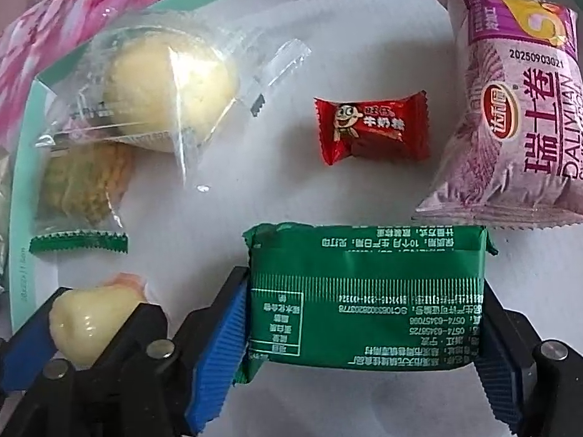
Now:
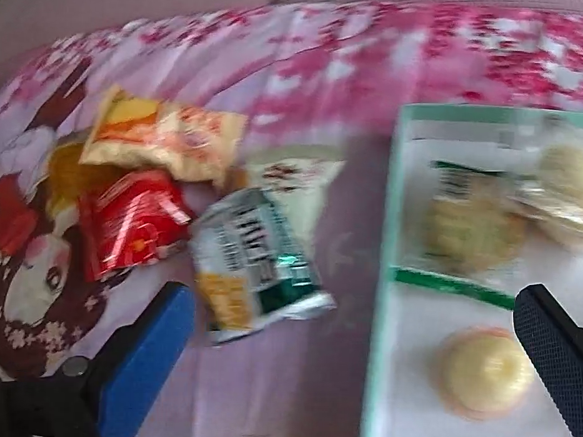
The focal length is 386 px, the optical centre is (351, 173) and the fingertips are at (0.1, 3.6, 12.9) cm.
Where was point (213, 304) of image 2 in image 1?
out of view
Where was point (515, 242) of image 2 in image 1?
[104, 176]
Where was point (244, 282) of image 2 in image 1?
out of view
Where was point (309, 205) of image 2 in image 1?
out of view
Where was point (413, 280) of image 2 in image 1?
[44, 246]
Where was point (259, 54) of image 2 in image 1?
out of view
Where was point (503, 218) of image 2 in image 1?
[93, 153]
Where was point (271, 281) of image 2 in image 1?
out of view
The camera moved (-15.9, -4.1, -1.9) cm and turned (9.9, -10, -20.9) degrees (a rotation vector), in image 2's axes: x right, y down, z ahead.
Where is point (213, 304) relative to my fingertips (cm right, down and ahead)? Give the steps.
Same point in image 1: out of view, so can't triangulate
Depth ≈ 17.0 cm
Right of the camera ≈ -6.7 cm
Down from the camera ≈ 6.3 cm
From the fingertips = (right, down, depth) − fingertips = (-6.7, 6.3, 17.0) − (0.1, 3.6, 12.9) = (-6.8, 2.7, 4.1) cm
If I closed now, would that point be between the fingertips? no
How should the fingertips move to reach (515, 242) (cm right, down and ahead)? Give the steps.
Same point in image 1: (104, 176)
Lens distortion: too large to triangulate
Depth ≈ 17.5 cm
Right of the camera ≈ 8.0 cm
Down from the camera ≈ 3.4 cm
From the fingertips = (right, down, depth) − fingertips = (8.0, 3.4, 17.5) − (0.1, 3.6, 12.9) = (7.9, -0.2, 4.6) cm
If I closed now, would that point be between the fingertips? no
